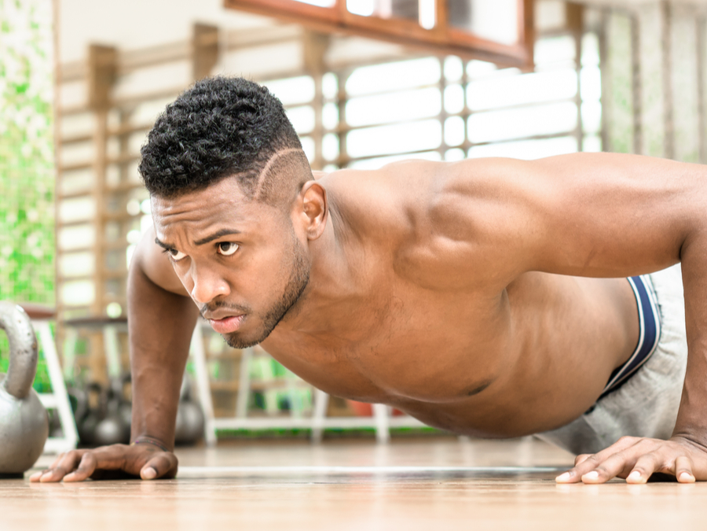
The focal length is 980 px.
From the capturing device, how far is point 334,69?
233 inches

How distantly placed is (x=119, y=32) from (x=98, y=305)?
1706mm

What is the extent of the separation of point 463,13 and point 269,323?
11.0ft

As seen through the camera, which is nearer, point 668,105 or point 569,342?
point 569,342

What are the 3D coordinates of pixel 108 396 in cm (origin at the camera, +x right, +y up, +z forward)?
(-104, -55, 413)

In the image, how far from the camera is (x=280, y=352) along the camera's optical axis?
142 cm

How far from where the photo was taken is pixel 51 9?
4401 millimetres

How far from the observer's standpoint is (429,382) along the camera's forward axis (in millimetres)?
1336

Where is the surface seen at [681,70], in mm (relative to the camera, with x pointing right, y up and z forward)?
(1947, 1158, 5924)

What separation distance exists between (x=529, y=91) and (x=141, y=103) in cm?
238

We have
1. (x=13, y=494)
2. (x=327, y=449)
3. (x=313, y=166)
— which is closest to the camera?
(x=13, y=494)

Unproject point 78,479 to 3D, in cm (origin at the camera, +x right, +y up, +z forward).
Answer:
(-35, -27, 125)

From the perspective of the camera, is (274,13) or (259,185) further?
(274,13)

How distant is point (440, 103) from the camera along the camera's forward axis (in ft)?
19.2

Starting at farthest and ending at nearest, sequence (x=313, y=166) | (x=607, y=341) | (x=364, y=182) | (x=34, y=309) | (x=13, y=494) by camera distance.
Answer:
1. (x=313, y=166)
2. (x=34, y=309)
3. (x=607, y=341)
4. (x=364, y=182)
5. (x=13, y=494)

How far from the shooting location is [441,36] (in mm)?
4038

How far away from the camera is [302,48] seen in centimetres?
593

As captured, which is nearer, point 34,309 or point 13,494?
point 13,494

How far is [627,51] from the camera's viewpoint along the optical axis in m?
5.89

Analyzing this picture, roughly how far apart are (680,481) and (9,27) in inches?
153

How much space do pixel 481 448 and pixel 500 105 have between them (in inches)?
113

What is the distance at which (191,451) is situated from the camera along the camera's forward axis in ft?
11.5

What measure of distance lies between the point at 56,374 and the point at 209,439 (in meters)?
1.33
